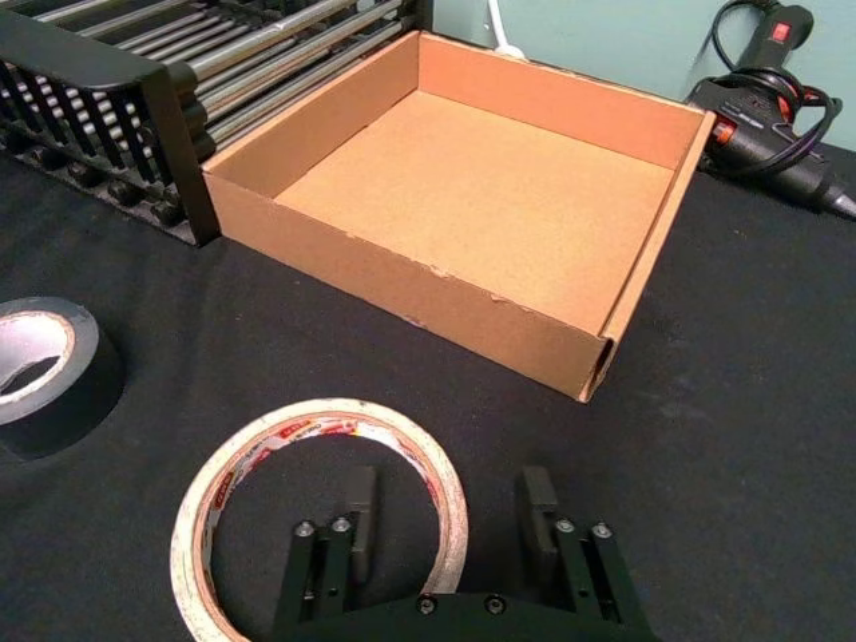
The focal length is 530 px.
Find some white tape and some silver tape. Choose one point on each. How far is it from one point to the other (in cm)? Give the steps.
White tape: pixel (323, 413), depth ≈ 19.5 cm
Silver tape: pixel (80, 403), depth ≈ 18.7 cm
Gap in the image plane ≈ 8.6 cm
Depth gap = 19.5 − 18.7 = 0.8 cm
Total distance = √(gap in the image plane² + depth gap²) = √(8.6² + 0.8²) = 8.6 cm
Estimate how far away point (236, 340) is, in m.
0.226
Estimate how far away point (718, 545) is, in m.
0.176
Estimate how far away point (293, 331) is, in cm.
23.1
